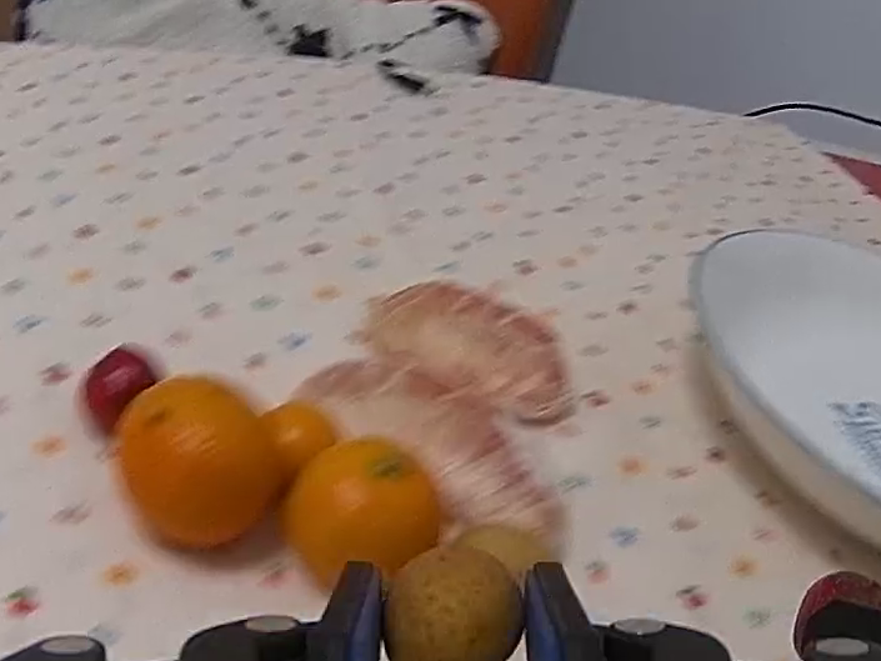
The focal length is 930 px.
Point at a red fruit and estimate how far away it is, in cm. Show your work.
Position in the image: (103, 390)
Opposite edges: (88, 415), (142, 353)
Size in the image = sqrt((142 - 88)**2 + (415 - 353)**2) = 82 px
Real size ~ 2.3 cm
Distance = focal length * real size / size in the image = 930 * 2.3 / 82 = 26.1 cm
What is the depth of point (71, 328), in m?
0.283
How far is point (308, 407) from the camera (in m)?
0.244
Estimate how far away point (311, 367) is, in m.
0.299
